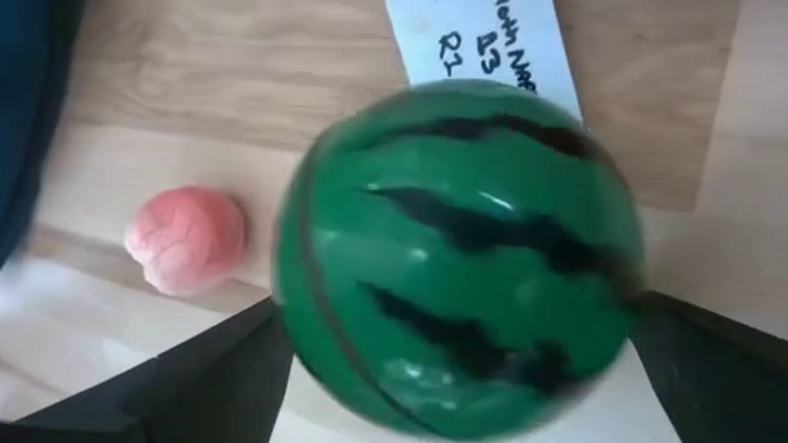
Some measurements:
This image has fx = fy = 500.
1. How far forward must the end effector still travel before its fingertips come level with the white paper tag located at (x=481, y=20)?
The approach depth from the fingertips to the white paper tag located at (x=481, y=20) is about 9mm.
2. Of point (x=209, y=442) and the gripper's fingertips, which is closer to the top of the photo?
The gripper's fingertips are nearer the top of the photo than point (x=209, y=442).
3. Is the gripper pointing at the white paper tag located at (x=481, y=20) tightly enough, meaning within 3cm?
No
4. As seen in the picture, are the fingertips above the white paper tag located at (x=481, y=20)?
No.
